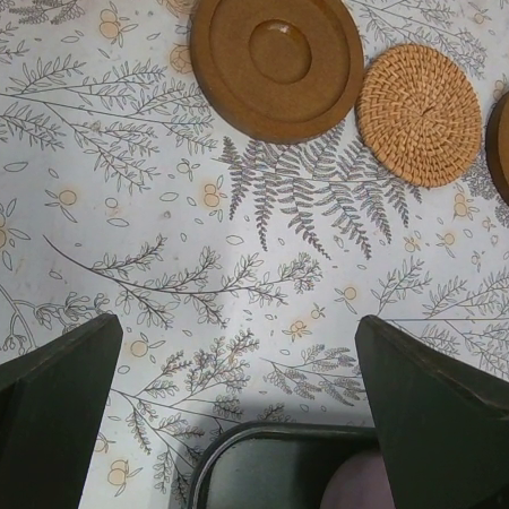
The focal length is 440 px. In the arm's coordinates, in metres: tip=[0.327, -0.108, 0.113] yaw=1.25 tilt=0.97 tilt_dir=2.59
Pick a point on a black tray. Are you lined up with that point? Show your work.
Black tray: pixel (261, 479)
Going straight down, the gripper lands at: (181, 313)
Offset right in the picture ≈ 0.047 m
Offset up in the picture ≈ -0.098 m
Picture right, in the arm's axes = (cos(yaw), sin(yaw)) = (cos(1.25), sin(1.25)) = (0.315, 0.949)
Picture up, in the arm's axes = (-sin(yaw), cos(yaw)) = (-0.949, 0.315)
Move = offset right * picture right + offset up * picture up = 0.047 * (0.315, 0.949) + (-0.098) * (-0.949, 0.315) = (0.108, 0.014) m
New position = tip + move = (0.327, -0.108) + (0.108, 0.014) = (0.435, -0.094) m
Distance to move = sqrt(0.108^2 + 0.014^2) = 0.109 m
Lined up (within 0.02 m)? 0.109 >= 0.02, so no
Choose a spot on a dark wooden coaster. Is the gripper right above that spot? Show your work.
Dark wooden coaster: pixel (276, 58)
Going straight down, the gripper lands at: (181, 313)
Offset right in the picture ≈ 0.054 m
Offset up in the picture ≈ 0.154 m
Picture right, in the arm's axes = (cos(yaw), sin(yaw)) = (cos(1.25), sin(1.25)) = (0.315, 0.949)
Picture up, in the arm's axes = (-sin(yaw), cos(yaw)) = (-0.949, 0.315)
Move = offset right * picture right + offset up * picture up = 0.054 * (0.315, 0.949) + 0.154 * (-0.949, 0.315) = (-0.129, 0.100) m
New position = tip + move = (0.327, -0.108) + (-0.129, 0.100) = (0.198, -0.008) m
Distance to move = sqrt((-0.129)^2 + 0.100^2) = 0.163 m
Lined up (within 0.02 m)? 0.163 >= 0.02, so no
